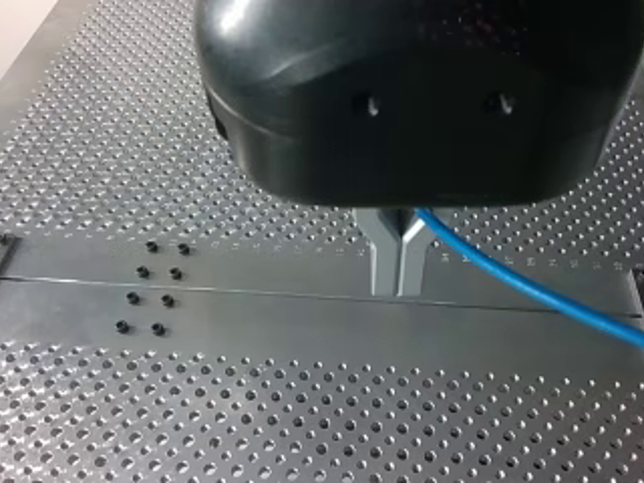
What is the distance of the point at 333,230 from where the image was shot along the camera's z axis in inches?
23.47

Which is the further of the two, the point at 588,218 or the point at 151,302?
the point at 588,218

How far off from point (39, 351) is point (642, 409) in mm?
486

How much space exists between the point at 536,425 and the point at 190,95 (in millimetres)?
533

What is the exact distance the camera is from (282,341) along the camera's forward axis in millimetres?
513

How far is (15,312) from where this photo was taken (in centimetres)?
53.9

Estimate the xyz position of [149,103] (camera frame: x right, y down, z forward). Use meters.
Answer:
(-0.201, -0.162, 0.735)

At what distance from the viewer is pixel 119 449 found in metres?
0.455

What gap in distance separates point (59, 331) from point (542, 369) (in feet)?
1.324

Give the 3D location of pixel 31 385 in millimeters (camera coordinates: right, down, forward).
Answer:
(-229, 114, 492)

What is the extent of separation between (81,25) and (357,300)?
1.914ft

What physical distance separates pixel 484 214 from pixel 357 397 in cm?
23.9

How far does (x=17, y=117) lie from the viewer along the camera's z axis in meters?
0.721

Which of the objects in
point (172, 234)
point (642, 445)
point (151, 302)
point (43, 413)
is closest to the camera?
point (642, 445)

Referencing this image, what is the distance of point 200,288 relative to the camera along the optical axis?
55.2 centimetres

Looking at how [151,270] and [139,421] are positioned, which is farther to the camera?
[151,270]

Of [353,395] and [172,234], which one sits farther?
[172,234]

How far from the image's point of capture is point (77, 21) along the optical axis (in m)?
0.859

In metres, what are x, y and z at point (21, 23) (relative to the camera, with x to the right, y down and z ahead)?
(-0.418, -0.303, 0.883)

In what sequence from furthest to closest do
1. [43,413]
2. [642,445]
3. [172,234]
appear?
[172,234]
[43,413]
[642,445]

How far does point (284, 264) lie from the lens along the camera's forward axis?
22.40 inches

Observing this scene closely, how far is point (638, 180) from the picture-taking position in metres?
0.633

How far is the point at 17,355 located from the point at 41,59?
0.444m
